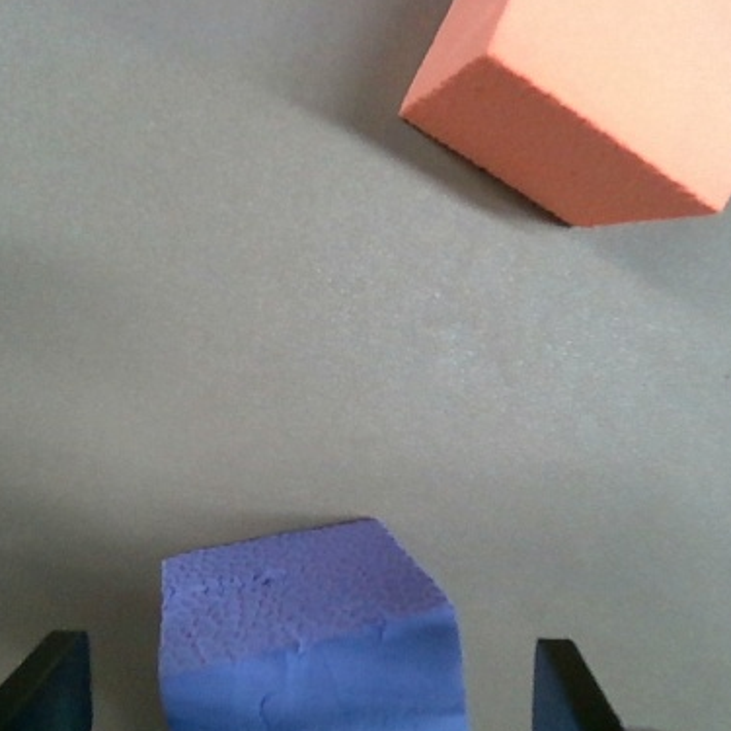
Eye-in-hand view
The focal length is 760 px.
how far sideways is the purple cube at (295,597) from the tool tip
left by 0.3 cm
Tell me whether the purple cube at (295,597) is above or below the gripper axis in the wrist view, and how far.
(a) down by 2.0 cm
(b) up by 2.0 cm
(b)
